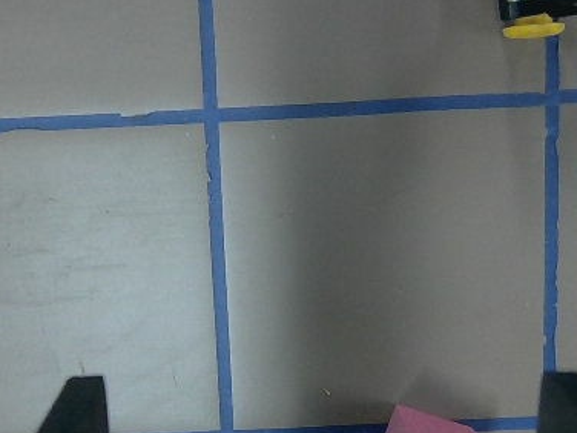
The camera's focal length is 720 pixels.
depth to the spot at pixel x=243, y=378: 52.5 centimetres
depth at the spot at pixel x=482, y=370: 52.9 centimetres
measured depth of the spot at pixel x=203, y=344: 52.2 centimetres
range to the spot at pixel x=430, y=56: 49.9 centimetres
